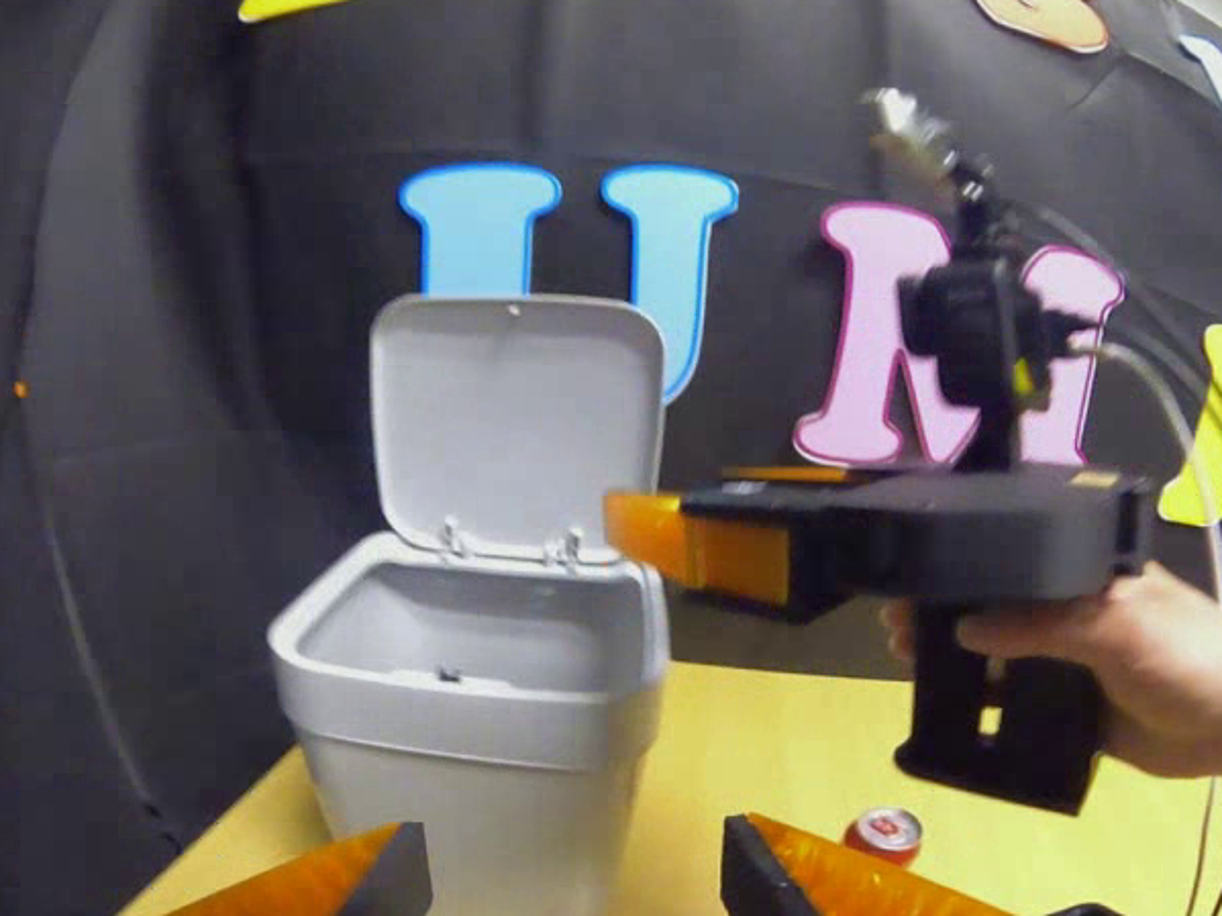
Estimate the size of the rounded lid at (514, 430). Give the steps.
Actual size ≈ 19.7 cm
Edges: (374, 430), (662, 430)
Size in pixels = 662 - 374 = 288 px
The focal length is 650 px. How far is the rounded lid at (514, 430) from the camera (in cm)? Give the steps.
Distance = focal length · actual size / size in pixels = 650 · 19.7 / 288 = 44.5 cm
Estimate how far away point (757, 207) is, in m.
0.536
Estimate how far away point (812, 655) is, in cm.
80.0
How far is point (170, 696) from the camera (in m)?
0.743
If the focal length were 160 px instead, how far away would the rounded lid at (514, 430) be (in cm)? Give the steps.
Distance = focal length · actual size / size in pixels = 160 · 19.7 / 288 = 10.9 cm
